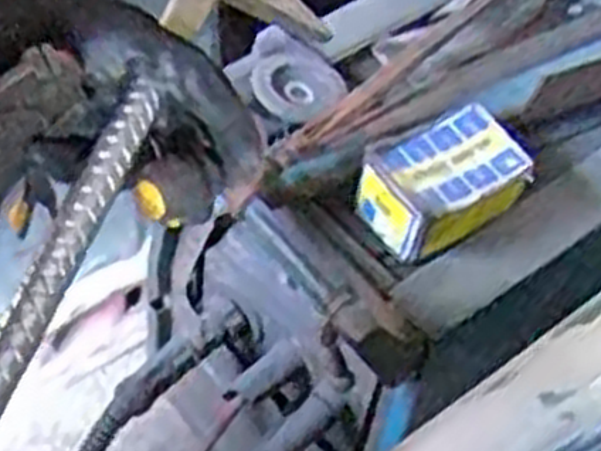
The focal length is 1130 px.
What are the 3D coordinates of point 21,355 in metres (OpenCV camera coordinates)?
(-0.132, 0.062, 0.527)

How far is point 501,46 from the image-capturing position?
3.535 ft

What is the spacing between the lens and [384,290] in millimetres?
945

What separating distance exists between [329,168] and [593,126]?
0.888ft

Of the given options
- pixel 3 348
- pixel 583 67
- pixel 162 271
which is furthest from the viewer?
pixel 162 271

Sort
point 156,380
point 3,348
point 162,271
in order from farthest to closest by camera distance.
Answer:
point 162,271 → point 156,380 → point 3,348

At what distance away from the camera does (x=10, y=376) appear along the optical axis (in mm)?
528

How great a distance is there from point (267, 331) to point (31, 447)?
0.48m

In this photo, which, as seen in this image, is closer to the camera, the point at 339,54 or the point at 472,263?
the point at 472,263

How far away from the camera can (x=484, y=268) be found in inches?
36.61

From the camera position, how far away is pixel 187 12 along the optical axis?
24.59 inches

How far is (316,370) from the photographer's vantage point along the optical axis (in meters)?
1.19

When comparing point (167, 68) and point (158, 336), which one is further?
point (158, 336)

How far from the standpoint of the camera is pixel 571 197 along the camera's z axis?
1045 mm

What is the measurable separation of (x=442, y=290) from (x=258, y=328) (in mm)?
337

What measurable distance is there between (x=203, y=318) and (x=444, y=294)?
439mm

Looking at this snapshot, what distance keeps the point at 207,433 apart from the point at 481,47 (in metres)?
0.59

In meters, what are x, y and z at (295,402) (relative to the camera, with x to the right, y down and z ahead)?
(-0.006, 0.191, 1.232)

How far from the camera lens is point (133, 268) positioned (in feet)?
5.22

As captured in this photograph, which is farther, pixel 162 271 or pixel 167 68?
pixel 162 271

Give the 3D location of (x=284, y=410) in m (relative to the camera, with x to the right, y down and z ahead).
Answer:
(-0.018, 0.202, 1.241)

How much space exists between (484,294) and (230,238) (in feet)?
1.10

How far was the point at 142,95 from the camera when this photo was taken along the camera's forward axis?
0.57 meters
